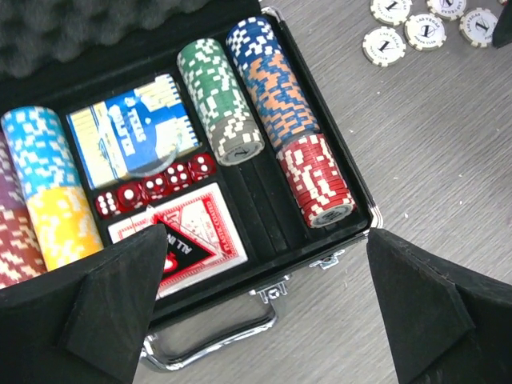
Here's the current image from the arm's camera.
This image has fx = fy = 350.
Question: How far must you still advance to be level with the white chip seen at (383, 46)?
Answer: 8.9 in from the fingertips.

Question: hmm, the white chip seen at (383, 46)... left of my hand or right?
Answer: I'd say right.

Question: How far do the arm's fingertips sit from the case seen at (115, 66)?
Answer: About 8.2 in.

